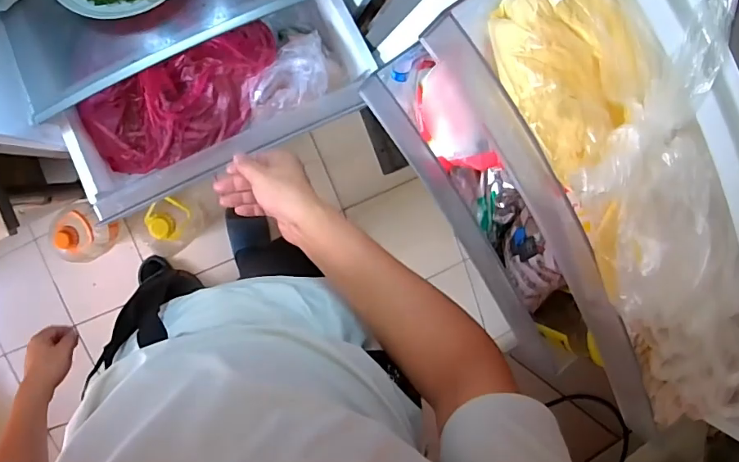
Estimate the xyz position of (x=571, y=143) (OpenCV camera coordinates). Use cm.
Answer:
(12.7, -5.2, 28.9)

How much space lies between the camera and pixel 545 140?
0.291 meters

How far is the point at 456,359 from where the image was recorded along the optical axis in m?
0.432

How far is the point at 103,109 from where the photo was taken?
0.580 m

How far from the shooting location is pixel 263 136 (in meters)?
0.593

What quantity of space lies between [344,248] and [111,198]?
30.5 cm

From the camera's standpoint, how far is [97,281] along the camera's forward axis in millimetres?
1369

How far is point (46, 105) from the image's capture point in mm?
524

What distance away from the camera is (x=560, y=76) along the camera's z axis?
0.282 meters

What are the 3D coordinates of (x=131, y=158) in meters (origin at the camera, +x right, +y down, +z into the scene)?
(-0.321, -0.101, 0.623)

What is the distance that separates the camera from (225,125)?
0.663 meters

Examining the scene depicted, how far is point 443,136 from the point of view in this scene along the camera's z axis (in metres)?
0.502

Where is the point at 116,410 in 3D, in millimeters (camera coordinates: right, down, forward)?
(-186, 140, 328)
